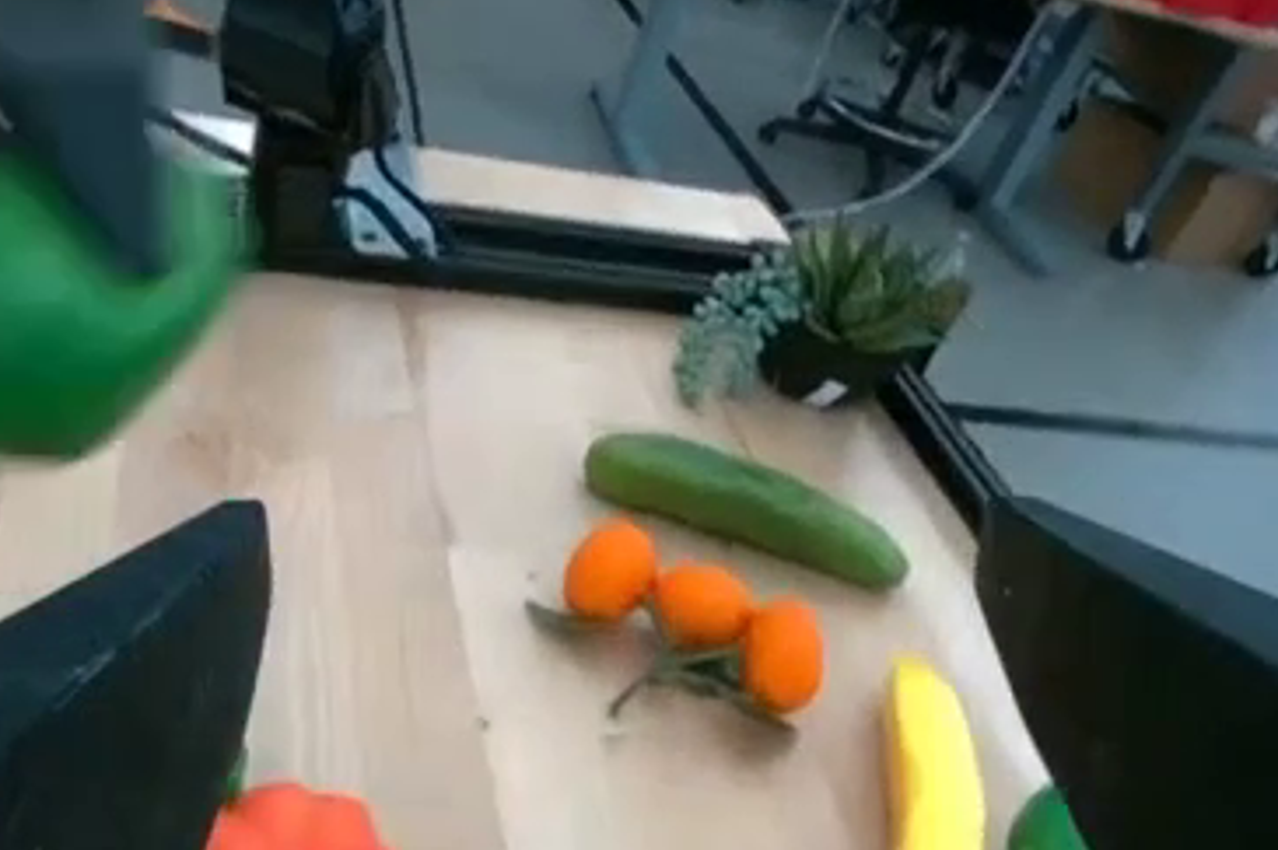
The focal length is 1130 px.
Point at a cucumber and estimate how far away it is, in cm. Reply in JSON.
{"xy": [667, 477], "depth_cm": 54.0}
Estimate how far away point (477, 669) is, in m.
0.451
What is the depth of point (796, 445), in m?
0.637
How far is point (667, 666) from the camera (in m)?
0.464
